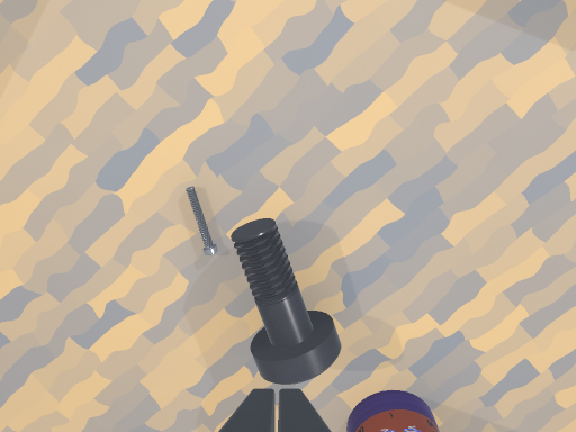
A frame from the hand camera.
Camera distance of the spot at (316,386)?
A: 17.0 cm
B: 27.5 cm
B: 27.5 cm
The spot at (529,363) vs the spot at (290,362), which is nearer the lens?
A: the spot at (529,363)
B: the spot at (290,362)
B: the spot at (290,362)
Give me the direct distance from the spot at (316,386) to the bolt at pixel (282,311).
A: 6.5 cm
B: 4.5 cm
C: 9.3 cm
A: 6.5 cm
